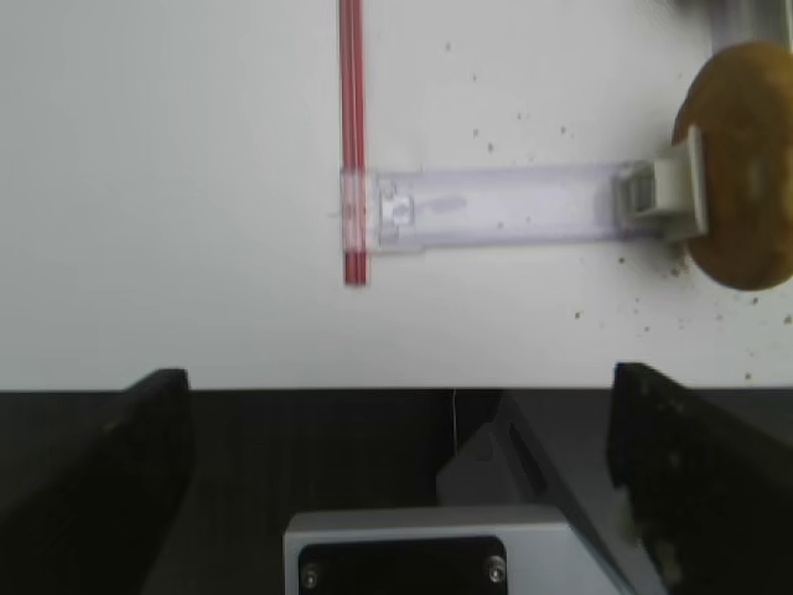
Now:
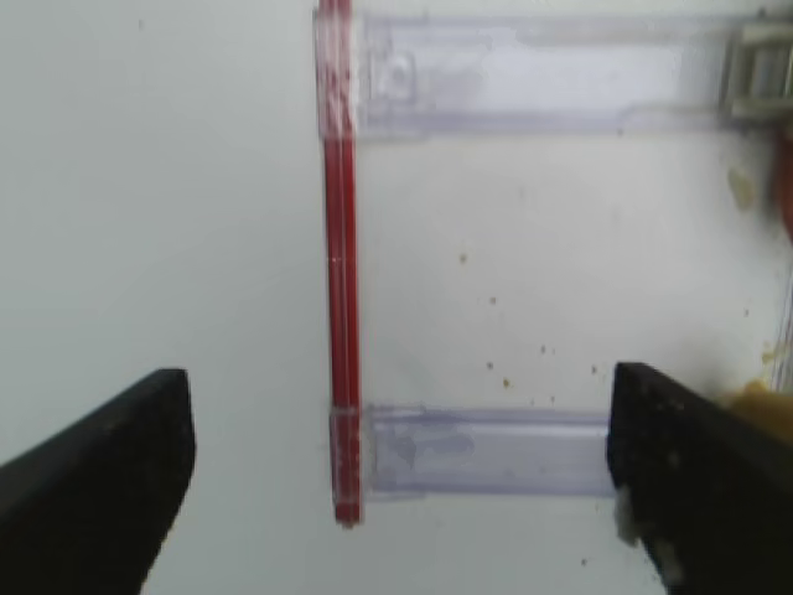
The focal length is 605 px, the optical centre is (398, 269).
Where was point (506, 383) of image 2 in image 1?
[490, 147]
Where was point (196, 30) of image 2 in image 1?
out of view
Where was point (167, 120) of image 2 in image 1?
out of view
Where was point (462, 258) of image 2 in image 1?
[452, 39]
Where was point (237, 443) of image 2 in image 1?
[262, 209]
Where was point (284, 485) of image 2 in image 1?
[301, 249]
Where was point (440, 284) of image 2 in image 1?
[435, 61]
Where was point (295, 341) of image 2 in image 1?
[317, 113]
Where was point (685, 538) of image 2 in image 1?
on the gripper
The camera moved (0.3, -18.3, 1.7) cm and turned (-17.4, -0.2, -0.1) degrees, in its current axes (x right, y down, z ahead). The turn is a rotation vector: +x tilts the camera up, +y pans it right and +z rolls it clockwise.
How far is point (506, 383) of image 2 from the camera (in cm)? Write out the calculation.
In image 1: (490, 147)
Lens distortion: small
With the camera's turn undone = (490, 147) rotated by (17.4, 0.2, 0.1) degrees = (504, -64)
Shift in y = -64 − 383 = -447 px
Pixels from centre = -64 − 269 = -333 px
Depth = (focal length × move down − pixels from centre × move ahead) ÷ shift = (605 × (-18.3) − (-333) × 1.7) ÷ (-447) = (-11071.5 − (-566.1)) ÷ (-447) = -10505.4 ÷ (-447) = 23.5 cm
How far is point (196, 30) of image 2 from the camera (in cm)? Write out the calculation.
In image 1: out of view, so can't triangulate
Depth by eye ≈ 20.5 cm
